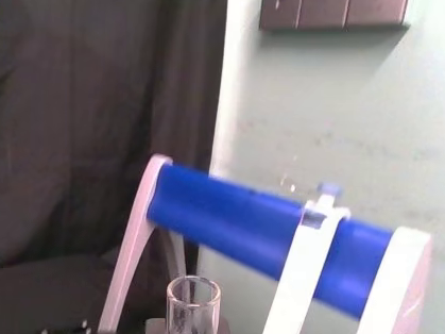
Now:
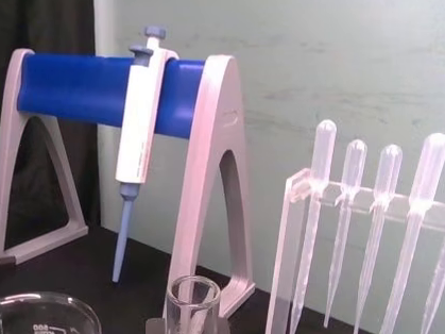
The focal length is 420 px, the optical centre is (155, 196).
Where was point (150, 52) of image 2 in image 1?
[323, 216]
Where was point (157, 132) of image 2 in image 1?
[316, 297]
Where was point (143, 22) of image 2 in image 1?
[273, 113]
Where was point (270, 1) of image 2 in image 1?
[425, 113]
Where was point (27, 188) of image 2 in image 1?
hidden
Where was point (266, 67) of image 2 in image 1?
[410, 181]
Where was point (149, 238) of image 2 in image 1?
[241, 329]
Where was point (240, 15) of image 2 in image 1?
[386, 121]
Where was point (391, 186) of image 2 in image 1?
out of view
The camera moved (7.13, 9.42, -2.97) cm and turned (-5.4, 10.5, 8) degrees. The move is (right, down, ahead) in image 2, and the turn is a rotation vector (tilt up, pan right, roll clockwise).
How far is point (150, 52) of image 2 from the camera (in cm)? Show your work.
In image 1: (323, 216)
Lens distortion: small
Without the rotation = (323, 216) rotated by (5.4, -10.5, -8) degrees = (238, 159)
Disparity in y = 159 - 52 = 107 px
Pixels from centre = 159 - 196 = -37 px
Depth = (focal length · move down - pixels from centre · move ahead) / disparity = (420 · 9.42 - (-37) · (-2.97)) / 107 = (3956.4 - 109.89) / 107 = 3846.51 / 107 = 35.9 cm
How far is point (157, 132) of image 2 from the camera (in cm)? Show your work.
In image 1: (316, 297)
Lens distortion: small
Without the rotation = (316, 297) rotated by (5.4, -10.5, -8) degrees = (240, 235)
Disparity in y = 235 - 132 = 103 px
Pixels from centre = 235 - 196 = 39 px
Depth = (focal length · move down - pixels from centre · move ahead) / disparity = (420 · 9.42 - 39 · (-2.97)) / 103 = (3956.4 - (-115.83)) / 103 = 4072.23 / 103 = 39.5 cm
